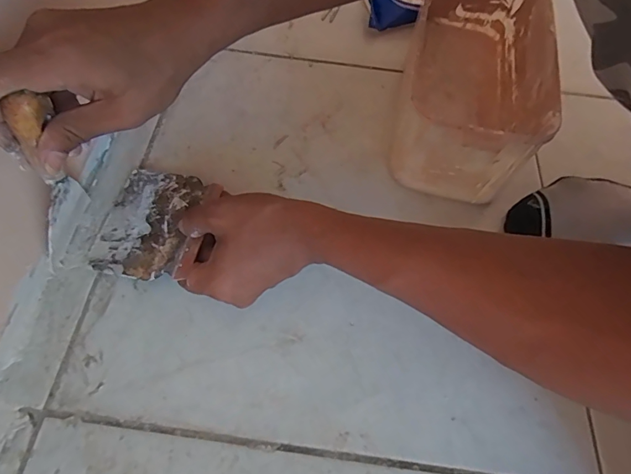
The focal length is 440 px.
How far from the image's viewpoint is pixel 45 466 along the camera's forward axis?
0.310m

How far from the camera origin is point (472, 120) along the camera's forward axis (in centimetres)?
48.8

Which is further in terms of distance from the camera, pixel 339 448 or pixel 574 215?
pixel 574 215

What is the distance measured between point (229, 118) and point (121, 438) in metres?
0.306

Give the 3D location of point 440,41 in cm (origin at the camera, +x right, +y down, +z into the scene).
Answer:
(16.0, -25.1, 54.0)

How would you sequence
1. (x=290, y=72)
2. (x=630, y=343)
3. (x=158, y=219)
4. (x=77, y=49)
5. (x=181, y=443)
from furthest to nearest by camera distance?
1. (x=290, y=72)
2. (x=158, y=219)
3. (x=181, y=443)
4. (x=77, y=49)
5. (x=630, y=343)

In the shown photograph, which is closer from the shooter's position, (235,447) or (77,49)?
(77,49)

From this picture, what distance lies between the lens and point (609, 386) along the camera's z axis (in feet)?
0.666

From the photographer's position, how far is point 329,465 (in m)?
0.325

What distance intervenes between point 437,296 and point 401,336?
123 millimetres

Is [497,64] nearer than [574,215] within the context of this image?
No

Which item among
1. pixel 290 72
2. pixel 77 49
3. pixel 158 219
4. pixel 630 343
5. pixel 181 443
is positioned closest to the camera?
pixel 630 343

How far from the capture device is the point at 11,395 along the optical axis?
1.069ft

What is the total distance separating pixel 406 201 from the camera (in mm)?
433

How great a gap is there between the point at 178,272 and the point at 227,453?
0.136m

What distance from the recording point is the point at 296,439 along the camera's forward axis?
13.04 inches

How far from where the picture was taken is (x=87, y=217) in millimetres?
391

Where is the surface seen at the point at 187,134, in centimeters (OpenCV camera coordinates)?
(-13.4, -10.9, 44.5)

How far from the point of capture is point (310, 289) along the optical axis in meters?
0.378

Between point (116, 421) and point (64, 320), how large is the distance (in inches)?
3.58

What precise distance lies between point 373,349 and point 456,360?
66mm

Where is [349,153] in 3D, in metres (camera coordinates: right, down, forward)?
(0.035, -0.088, 0.446)

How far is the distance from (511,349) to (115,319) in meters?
0.288
